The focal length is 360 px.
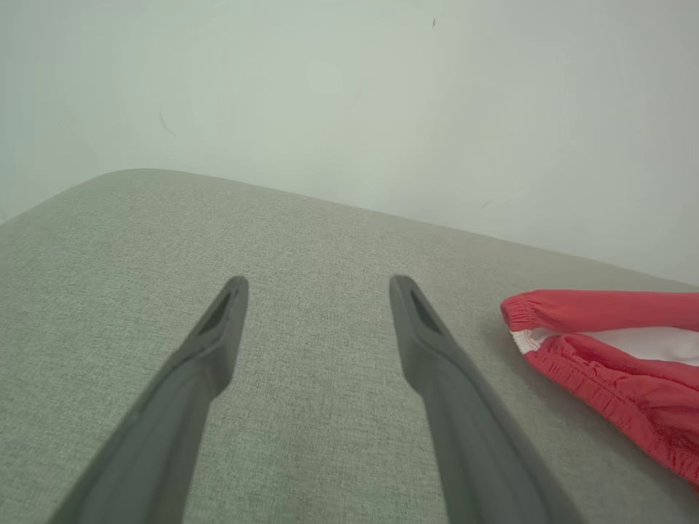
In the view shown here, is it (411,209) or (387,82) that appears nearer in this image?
(387,82)

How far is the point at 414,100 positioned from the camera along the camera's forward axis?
58.3 cm

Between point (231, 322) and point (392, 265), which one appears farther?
point (392, 265)

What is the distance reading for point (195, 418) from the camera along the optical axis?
0.225ft

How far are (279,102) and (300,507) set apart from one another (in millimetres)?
573

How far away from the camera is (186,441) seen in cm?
6.4

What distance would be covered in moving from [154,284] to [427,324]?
23.8 centimetres

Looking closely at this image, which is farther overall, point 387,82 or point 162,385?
point 387,82

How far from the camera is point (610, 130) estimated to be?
60.5cm

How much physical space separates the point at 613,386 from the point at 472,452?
22.0 cm

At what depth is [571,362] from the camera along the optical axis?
243mm

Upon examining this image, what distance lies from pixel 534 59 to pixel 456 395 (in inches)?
25.19

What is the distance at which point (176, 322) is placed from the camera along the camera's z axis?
0.23 metres

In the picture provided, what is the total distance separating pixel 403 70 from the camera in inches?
22.18

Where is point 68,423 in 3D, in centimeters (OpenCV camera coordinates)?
(-14.8, 8.6, 16.7)

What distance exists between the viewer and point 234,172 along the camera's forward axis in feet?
2.08

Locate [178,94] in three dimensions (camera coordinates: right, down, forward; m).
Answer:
(-0.284, -0.281, 0.573)

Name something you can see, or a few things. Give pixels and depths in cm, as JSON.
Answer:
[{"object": "red shorts", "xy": [650, 364], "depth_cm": 25.5}]
